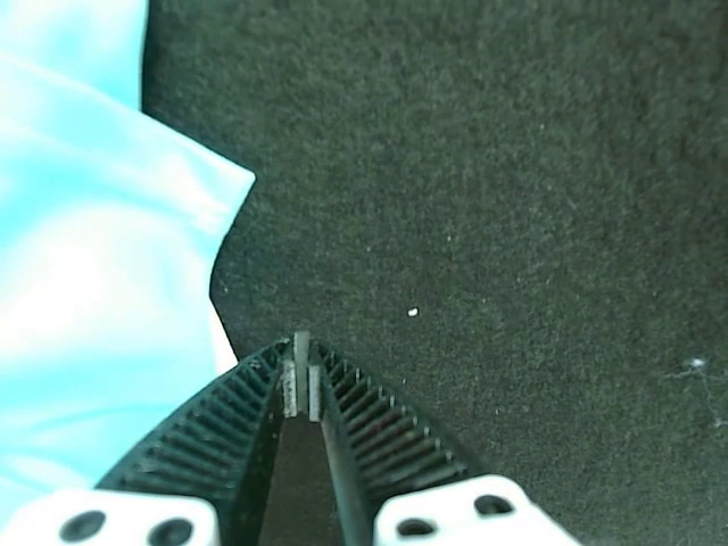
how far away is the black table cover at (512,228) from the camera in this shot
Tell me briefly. Somewhere near 17 centimetres.
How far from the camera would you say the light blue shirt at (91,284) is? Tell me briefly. Somewhere near 14 centimetres.
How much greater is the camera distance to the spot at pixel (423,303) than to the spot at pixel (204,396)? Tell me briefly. I'd say 7 centimetres.
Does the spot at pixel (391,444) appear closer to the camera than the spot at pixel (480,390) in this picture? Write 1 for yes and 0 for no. 1
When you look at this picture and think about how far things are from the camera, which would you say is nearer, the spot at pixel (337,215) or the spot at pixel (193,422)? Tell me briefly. It's the spot at pixel (193,422).
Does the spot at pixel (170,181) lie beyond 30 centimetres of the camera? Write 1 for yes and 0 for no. 0
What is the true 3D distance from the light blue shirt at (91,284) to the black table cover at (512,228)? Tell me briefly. Roughly 13 centimetres in a straight line.
